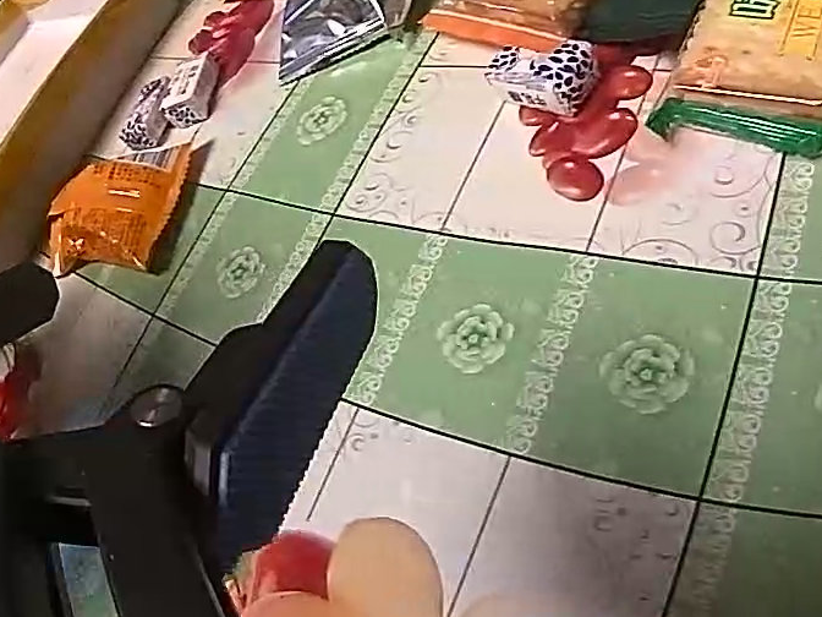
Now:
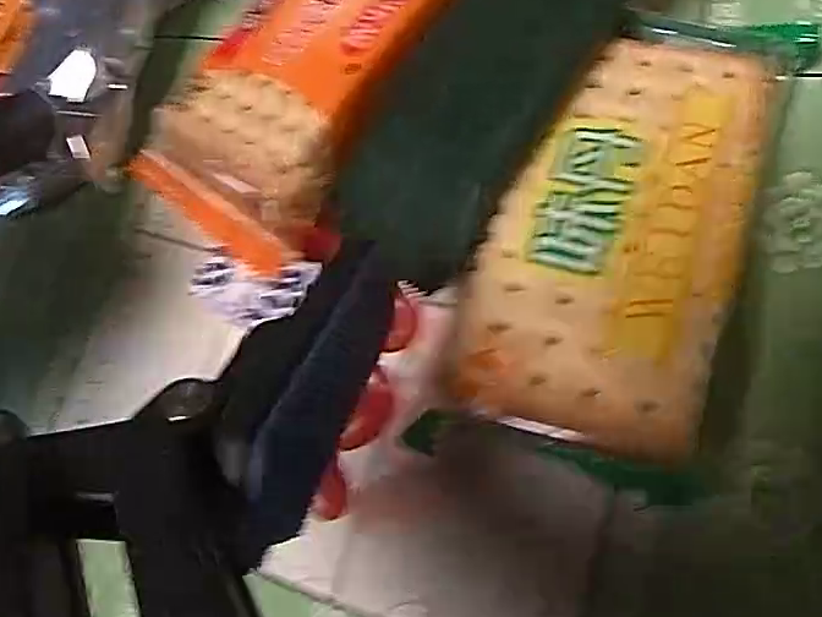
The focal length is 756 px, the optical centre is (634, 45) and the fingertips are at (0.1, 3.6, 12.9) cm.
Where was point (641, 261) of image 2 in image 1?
[798, 11]
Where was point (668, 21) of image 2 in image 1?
out of view
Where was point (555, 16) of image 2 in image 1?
out of view
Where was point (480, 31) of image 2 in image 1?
out of view
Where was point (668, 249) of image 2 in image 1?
[814, 5]
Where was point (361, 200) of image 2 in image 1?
[612, 6]
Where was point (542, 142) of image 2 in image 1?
out of view
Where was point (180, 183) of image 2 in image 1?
[468, 20]
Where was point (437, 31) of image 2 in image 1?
out of view
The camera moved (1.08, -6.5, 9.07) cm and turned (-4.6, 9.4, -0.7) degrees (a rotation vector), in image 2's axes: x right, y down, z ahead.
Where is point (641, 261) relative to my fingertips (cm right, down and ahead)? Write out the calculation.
In image 1: (798, 11)
Lens distortion: small
Corrected for the turn = (798, 11) rotated by (4.6, -9.4, 0.7) degrees = (673, -48)
Shift in y = -48 - 261 = -309 px
Pixels from centre = -48 - 45 = -93 px
Depth = (focal length × move down - pixels from centre × move ahead) / shift = (756 × (-6.5) - (-93) × 9.07) / (-309) = (-4914 - (-843.51)) / (-309) = -4070.49 / (-309) = 13.2 cm
Right of the camera = (x - centre x) × depth / focal length = (641 - 634) × 13.2 / 756 = 0.1 cm
Down from the camera = (y - centre y) × depth / focal length = (261 - 45) × 13.2 / 756 = 3.8 cm
Offset = (right, down, depth) - fingertips = (0.1, 3.8, 13.2) - (0.1, 3.6, 12.9) = (0.0, 0.2, 0.3) cm
Between the fingers? yes
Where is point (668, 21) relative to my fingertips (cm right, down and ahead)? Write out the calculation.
In image 1: out of view, so can't triangulate
Depth ≈ 18.0 cm
Right of the camera = (x - centre x) × depth / focal length = (668 - 634) × 18.0 / 756 = 0.8 cm
Down from the camera = (y - centre y) × depth / focal length = (21 - 45) × 18.0 / 756 = -0.6 cm
Offset = (right, down, depth) - fingertips = (0.8, -0.6, 18.0) - (0.1, 3.6, 12.9) = (0.7, -4.2, 5.1) cm
Between the fingers? no
